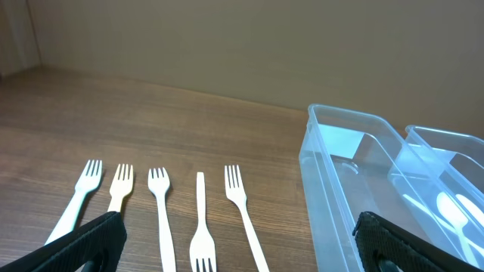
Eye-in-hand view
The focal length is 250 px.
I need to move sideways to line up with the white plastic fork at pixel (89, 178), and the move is 0.200 m to the left.
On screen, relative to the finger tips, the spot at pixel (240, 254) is lower.
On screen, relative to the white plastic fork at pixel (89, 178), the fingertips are lower.
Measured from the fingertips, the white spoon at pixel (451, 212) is 0.307 m away.
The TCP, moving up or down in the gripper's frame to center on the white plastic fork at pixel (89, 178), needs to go 0.117 m down.
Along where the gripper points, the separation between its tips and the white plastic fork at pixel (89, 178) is 0.190 m.
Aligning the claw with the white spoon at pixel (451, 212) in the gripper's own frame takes 0.240 m to the right and 0.129 m down.
